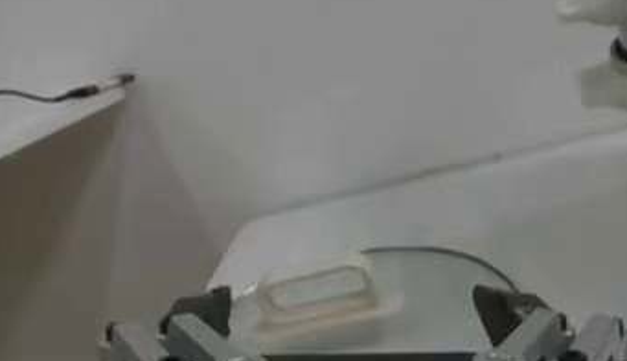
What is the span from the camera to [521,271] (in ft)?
1.568

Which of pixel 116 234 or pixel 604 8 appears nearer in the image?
pixel 604 8

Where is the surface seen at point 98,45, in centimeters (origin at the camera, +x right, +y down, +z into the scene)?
(-26.7, -16.8, 74.5)

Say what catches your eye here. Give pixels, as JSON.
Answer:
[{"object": "white handle", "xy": [317, 293]}]

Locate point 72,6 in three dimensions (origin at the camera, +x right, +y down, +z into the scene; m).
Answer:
(-0.296, -0.213, 0.735)

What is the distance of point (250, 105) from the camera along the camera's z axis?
2.439ft

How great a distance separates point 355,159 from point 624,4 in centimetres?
41.2

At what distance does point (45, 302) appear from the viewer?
88.1cm

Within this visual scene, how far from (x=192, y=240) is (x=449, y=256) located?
0.400m

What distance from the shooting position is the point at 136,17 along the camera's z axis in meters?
0.727

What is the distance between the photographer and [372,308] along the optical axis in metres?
0.431

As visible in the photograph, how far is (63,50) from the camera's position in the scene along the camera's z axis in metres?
0.755

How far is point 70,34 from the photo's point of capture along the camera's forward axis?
2.449 feet

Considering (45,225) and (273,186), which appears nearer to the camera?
(273,186)

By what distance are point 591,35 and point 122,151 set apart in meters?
0.586

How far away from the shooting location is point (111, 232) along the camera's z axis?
0.829 metres

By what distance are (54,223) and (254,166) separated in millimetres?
300

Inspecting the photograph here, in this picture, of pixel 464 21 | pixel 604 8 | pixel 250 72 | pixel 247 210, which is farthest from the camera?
pixel 247 210
